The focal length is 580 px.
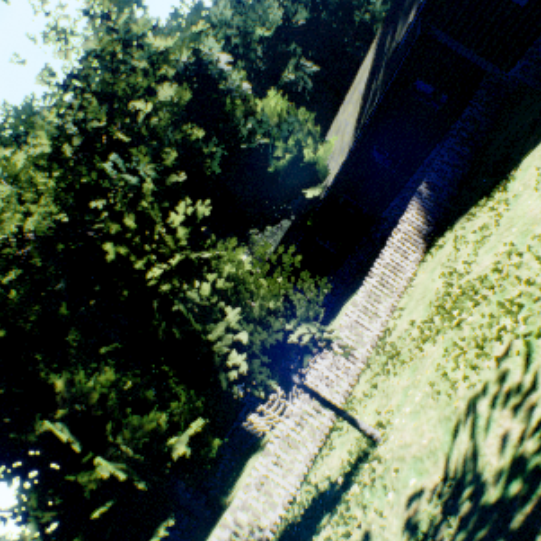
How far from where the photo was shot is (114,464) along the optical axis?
24.4 meters

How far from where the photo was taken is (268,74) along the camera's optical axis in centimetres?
3988

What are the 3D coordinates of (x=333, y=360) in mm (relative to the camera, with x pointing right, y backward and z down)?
(1801, -16230, 2478)

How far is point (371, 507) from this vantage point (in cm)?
965

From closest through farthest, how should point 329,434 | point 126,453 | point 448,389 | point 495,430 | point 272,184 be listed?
1. point 495,430
2. point 448,389
3. point 329,434
4. point 126,453
5. point 272,184

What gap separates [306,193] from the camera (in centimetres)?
3512

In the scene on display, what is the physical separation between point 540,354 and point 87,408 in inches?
886

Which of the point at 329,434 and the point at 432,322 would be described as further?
the point at 329,434

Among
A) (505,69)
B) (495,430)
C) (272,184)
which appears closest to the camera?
(495,430)

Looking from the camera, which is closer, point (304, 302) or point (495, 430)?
point (495, 430)

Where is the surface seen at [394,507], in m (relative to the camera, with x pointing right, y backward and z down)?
(1.90, -8.83, 3.58)

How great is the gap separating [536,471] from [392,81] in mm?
22238

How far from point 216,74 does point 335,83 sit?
16.3 m

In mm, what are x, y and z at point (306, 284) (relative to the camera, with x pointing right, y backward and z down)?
(689, -10711, 237)

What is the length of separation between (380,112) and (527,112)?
34.9 ft

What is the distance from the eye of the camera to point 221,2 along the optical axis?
38304 millimetres

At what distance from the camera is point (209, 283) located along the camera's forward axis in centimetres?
1001

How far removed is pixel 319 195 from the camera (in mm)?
33849

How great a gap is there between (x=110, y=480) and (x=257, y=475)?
1239 centimetres

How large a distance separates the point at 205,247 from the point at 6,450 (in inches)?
817

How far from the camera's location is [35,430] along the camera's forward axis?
27.7m

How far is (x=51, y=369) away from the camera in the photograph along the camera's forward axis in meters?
28.8

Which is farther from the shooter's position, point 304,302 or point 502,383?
point 304,302
